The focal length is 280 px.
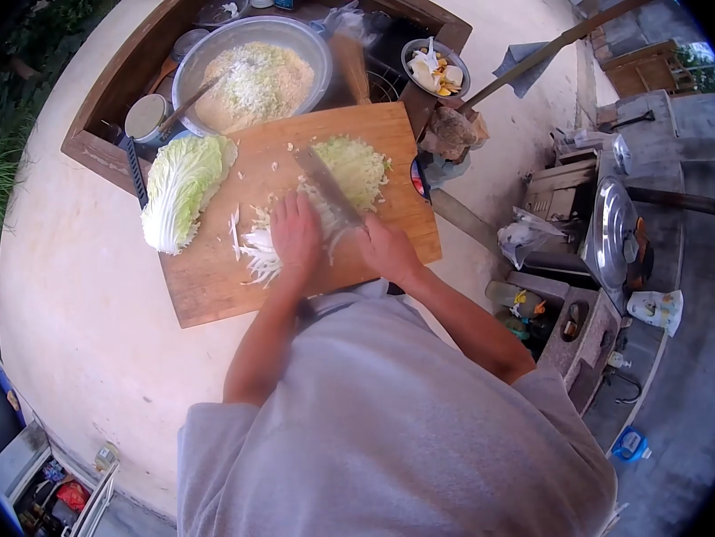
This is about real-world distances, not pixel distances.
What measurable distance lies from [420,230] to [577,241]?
105.5cm

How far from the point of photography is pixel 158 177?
0.412 m

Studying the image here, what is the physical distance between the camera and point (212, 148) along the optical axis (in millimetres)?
445

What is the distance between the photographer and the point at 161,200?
409 millimetres

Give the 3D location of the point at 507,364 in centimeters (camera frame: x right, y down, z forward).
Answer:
(22.2, 14.1, 34.7)

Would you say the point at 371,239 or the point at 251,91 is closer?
the point at 371,239

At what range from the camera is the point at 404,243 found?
42.0 centimetres

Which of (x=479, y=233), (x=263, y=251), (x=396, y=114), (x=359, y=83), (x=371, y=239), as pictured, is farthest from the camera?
(x=479, y=233)

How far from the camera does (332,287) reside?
1.750ft

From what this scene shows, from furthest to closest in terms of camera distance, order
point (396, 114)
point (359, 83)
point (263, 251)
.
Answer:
point (359, 83) > point (396, 114) > point (263, 251)

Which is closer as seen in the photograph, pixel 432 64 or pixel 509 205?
pixel 432 64

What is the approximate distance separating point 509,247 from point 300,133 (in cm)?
125.9

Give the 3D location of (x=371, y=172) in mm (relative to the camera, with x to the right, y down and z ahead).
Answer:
(26, -186, 510)

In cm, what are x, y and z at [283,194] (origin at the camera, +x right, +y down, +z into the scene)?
(-14.2, -14.3, 50.6)

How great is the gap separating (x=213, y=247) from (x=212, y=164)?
164mm

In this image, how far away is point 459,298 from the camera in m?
0.391

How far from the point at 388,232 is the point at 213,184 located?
346mm

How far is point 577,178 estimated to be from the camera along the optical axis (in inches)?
47.63

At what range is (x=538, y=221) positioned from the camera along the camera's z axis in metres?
1.329

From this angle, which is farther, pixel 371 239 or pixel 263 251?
pixel 263 251

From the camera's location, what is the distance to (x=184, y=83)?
478 mm

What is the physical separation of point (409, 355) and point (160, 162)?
567mm

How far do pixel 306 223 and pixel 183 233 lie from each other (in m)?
0.240
